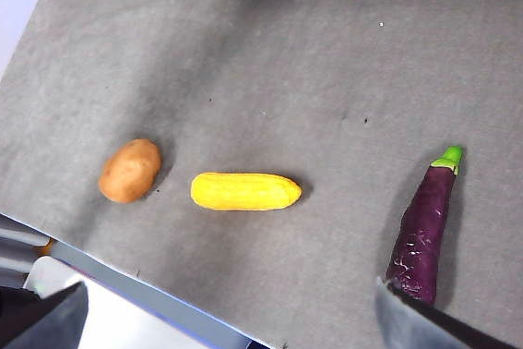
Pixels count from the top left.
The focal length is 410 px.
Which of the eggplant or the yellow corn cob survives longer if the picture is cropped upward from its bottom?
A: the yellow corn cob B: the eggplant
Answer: A
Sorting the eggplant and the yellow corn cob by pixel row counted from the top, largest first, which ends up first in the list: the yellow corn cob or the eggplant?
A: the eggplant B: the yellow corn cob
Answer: A
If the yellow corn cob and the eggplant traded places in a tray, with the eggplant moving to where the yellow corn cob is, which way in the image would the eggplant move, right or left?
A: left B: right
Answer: A
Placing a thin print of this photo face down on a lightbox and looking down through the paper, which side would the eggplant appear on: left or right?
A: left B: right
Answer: A
